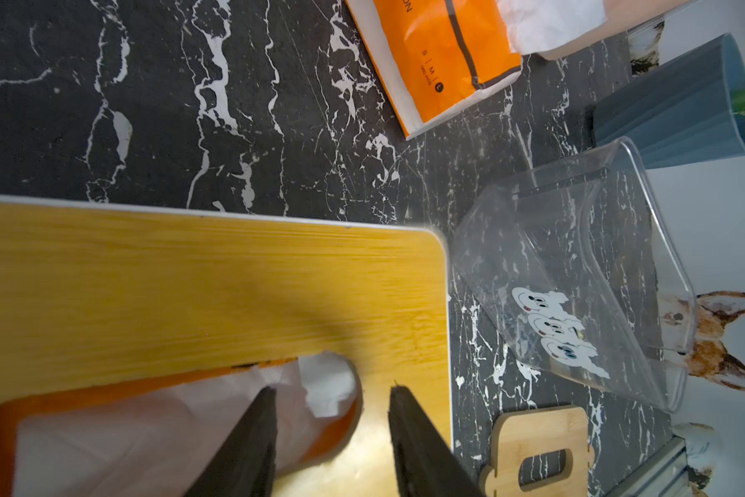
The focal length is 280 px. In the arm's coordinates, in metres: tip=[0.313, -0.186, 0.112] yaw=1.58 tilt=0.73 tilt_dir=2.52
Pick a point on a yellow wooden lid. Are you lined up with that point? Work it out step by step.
Yellow wooden lid: at (206, 280)
Going straight down, the gripper lands at: (325, 390)
Error right in the image ≈ -0.042 m
Error up in the image ≈ 0.038 m
Image right, in the arm's axes = (cos(yaw), sin(yaw)) = (cos(1.58), sin(1.58)) = (-0.009, 1.000)
Image up, in the arm's axes = (-sin(yaw), cos(yaw)) = (-1.000, -0.009)
Move = error right × image right + error up × image up = -0.042 × (-0.009, 1.000) + 0.038 × (-1.000, -0.009) = (-0.038, -0.042) m
Goal = tip + move = (0.313, -0.186) + (-0.038, -0.042) = (0.275, -0.228) m
Length of the move = √((-0.038)² + (-0.042)²) = 0.057 m
Lined up (within 0.02 m)? 0.057 ≥ 0.02, so no
